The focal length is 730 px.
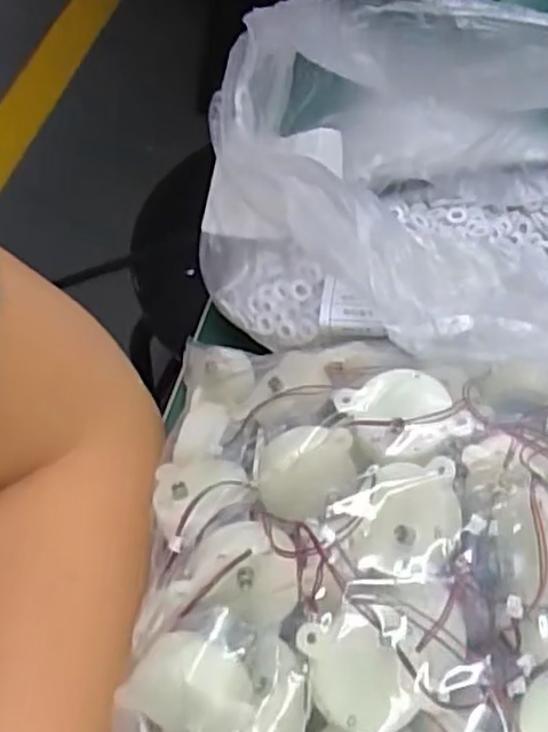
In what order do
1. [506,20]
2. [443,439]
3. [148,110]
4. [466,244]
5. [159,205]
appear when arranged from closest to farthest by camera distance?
[506,20] < [443,439] < [466,244] < [159,205] < [148,110]

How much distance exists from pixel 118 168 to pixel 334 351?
1.28m

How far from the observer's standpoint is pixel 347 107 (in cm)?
32.4

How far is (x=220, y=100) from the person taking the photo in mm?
312

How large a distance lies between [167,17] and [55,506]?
1227 millimetres

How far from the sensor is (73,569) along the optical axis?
27.2 centimetres

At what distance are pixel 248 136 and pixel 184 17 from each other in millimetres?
1121

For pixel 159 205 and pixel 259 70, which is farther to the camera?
pixel 159 205

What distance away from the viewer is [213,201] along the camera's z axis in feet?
1.07

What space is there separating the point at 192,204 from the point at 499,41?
52.1 centimetres

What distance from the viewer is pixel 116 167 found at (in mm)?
1461

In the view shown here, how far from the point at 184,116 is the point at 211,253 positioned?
1.15m

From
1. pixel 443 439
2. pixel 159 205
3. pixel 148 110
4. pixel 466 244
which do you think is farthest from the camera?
pixel 148 110

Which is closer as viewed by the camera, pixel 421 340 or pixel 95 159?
pixel 421 340

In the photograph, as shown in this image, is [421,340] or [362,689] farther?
[421,340]

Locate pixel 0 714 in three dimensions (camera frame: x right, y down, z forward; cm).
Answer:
(-8.8, 11.2, 26.3)

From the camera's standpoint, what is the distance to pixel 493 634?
8.72 inches

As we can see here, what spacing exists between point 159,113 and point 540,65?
1.28 metres

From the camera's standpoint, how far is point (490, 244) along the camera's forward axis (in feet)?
1.04

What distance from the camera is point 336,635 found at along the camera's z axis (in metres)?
0.21

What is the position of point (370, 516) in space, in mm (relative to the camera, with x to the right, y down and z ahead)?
(28, 42, 212)

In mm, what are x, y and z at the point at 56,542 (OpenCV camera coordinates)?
(-75, 60, 273)

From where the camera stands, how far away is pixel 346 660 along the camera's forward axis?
0.674ft
